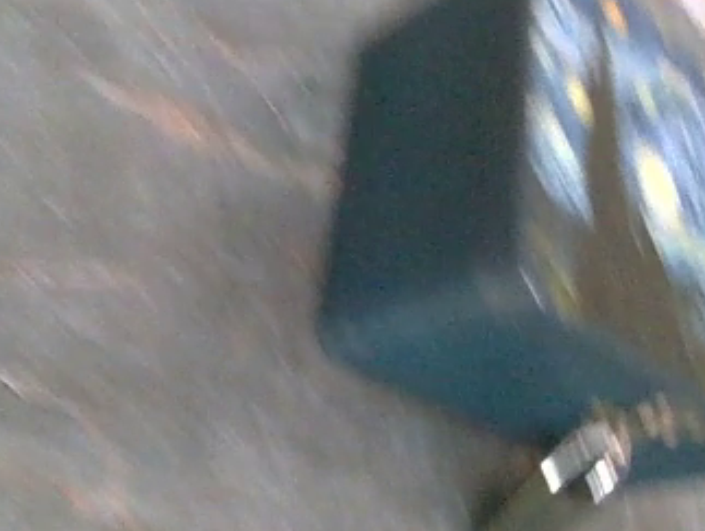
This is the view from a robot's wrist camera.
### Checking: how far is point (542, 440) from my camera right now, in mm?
I'd estimate 280 millimetres.

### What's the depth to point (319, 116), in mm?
271 millimetres, roughly.

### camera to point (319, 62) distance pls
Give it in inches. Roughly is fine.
Looks like 11 inches.

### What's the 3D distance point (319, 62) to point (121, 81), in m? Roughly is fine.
Around 0.08 metres.

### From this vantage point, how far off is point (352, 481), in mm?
It's 237 millimetres away.

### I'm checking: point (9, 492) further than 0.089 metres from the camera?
Yes

